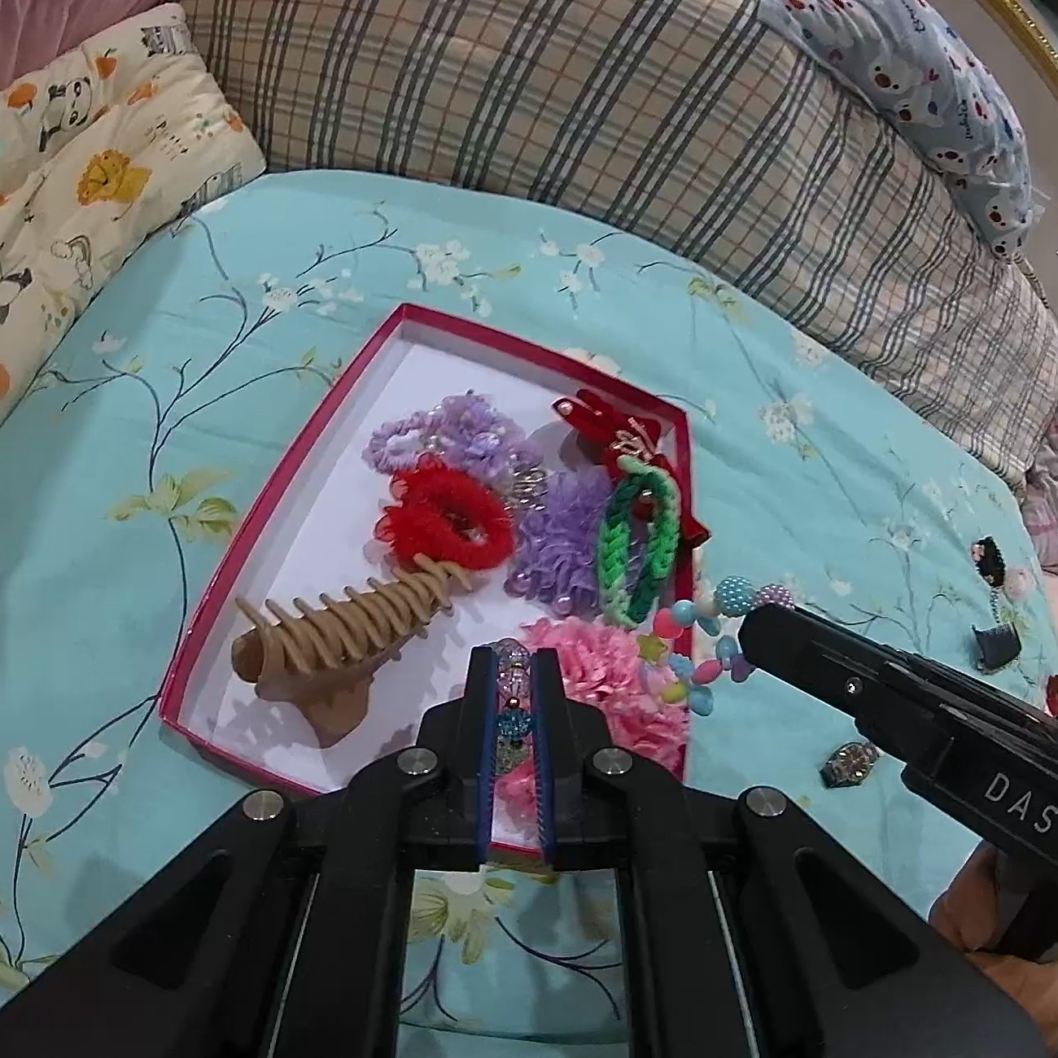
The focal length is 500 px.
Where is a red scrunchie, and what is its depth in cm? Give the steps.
Position in the image: (447, 516)
Edges: (384, 511), (509, 516)
Size in the image = √((509 − 384)² + (516 − 511)²) = 125 px
Physical size ≈ 5.9 cm
Distance from the camera = focal length × physical size / size in the image = 500 × 5.9 / 125 = 23.6 cm
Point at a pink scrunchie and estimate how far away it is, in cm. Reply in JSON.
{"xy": [596, 655], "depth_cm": 20.4}
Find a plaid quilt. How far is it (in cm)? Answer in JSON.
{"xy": [678, 123], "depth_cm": 32.3}
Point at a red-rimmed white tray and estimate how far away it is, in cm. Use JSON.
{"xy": [302, 541], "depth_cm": 22.6}
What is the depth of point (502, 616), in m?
0.238
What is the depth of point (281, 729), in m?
0.179
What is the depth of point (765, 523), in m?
0.347
